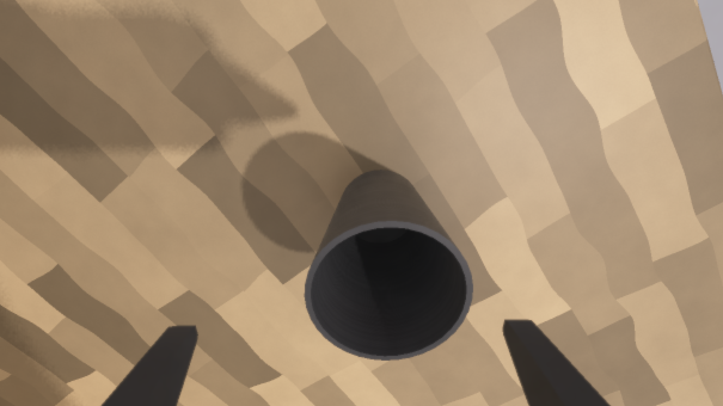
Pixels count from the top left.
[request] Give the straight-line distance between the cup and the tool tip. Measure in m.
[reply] 0.159 m
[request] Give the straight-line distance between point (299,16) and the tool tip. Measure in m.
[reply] 0.199 m
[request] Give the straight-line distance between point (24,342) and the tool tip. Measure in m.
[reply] 0.377 m
